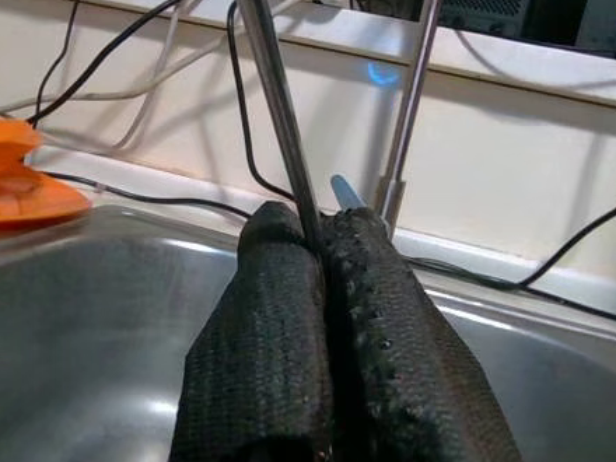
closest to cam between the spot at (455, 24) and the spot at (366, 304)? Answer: The spot at (366, 304)
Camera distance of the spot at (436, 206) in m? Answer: 0.563 metres
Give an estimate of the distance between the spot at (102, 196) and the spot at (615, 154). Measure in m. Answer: 0.500 metres
